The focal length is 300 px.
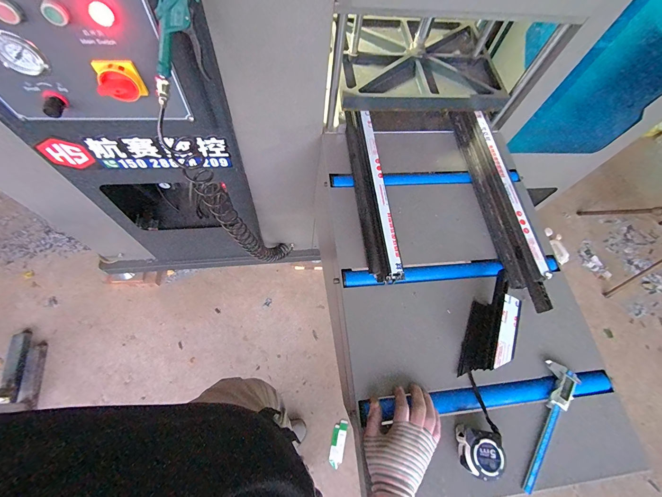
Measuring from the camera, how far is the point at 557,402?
21.64 inches

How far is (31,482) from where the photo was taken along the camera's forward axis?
9.60 inches

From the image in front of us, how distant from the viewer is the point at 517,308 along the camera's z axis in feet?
1.828

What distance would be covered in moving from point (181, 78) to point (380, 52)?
508mm

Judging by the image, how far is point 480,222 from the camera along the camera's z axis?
0.712 metres

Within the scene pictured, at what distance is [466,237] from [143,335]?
4.910ft

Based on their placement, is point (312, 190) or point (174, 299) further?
point (174, 299)

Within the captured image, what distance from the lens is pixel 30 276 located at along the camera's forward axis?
59.12 inches

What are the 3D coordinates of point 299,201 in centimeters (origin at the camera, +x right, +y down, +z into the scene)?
(-11.6, -17.3, 109.6)

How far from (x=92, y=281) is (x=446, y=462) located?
5.676 ft

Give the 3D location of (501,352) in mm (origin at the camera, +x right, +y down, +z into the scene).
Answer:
(300, 182, 524)

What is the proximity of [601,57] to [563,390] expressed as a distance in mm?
1163

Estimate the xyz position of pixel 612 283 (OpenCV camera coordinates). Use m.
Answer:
(1.635, 0.203, 1.728)

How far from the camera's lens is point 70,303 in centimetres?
146.8

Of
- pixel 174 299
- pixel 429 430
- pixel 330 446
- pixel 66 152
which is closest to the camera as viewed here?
pixel 429 430

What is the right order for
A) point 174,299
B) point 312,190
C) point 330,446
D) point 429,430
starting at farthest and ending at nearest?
point 174,299
point 330,446
point 312,190
point 429,430

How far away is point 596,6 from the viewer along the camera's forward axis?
1.812 feet

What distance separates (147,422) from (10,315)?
1755 millimetres

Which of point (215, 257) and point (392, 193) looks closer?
point (392, 193)

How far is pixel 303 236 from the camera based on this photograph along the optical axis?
1360 millimetres

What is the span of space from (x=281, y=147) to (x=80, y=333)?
1411 millimetres

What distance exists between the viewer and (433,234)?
27.18 inches

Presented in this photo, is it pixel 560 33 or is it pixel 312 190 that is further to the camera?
pixel 312 190
